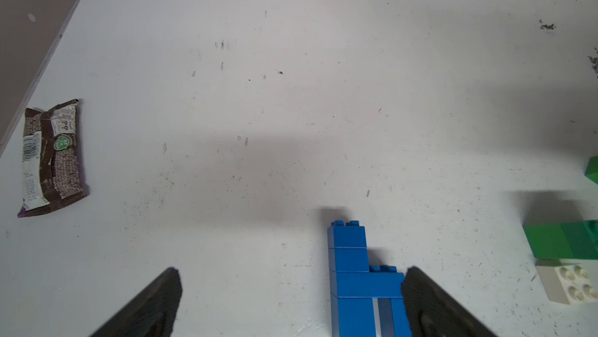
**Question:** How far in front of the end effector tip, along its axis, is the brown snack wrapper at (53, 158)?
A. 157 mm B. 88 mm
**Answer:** A.

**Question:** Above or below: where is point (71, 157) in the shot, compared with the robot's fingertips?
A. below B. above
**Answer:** B.

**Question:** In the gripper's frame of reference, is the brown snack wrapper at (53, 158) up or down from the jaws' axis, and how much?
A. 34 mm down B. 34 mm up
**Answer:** A.

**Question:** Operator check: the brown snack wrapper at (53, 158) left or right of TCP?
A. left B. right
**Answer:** A.

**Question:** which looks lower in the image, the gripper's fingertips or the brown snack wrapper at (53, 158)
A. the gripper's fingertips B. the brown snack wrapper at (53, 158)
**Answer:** A.

